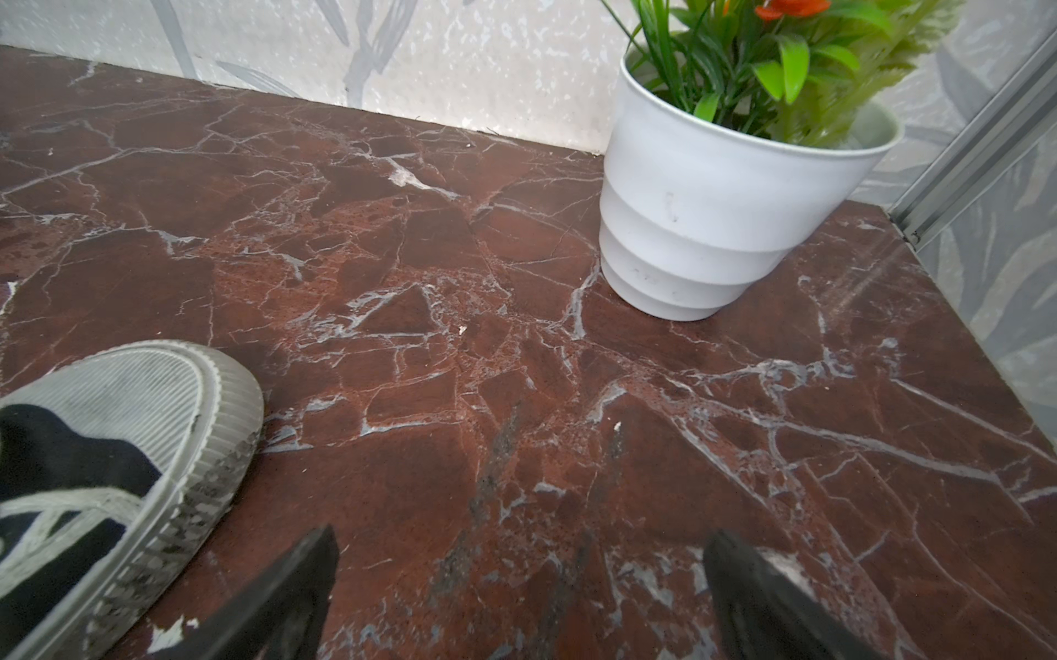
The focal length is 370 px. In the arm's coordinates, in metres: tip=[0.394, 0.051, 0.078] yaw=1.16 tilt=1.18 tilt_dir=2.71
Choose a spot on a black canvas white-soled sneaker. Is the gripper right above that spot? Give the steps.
Black canvas white-soled sneaker: at (130, 434)
Spot straight below the gripper: (499, 593)
Gap right in the picture ≈ -0.138 m
Gap up in the picture ≈ 0.040 m
Picture right, in the arm's axes = (cos(yaw), sin(yaw)) = (cos(1.16), sin(1.16)) = (0.399, 0.917)
Picture up, in the arm's axes = (-sin(yaw), cos(yaw)) = (-0.917, 0.399)
Move = gap right × picture right + gap up × picture up = -0.138 × (0.399, 0.917) + 0.040 × (-0.917, 0.399) = (-0.092, -0.111) m
Target = tip + move = (0.394, 0.051) + (-0.092, -0.111) = (0.302, -0.060) m
Distance to move = √((-0.092)² + (-0.111)²) = 0.144 m
Lined up (within 0.02 m)? 0.144 ≥ 0.02, so no
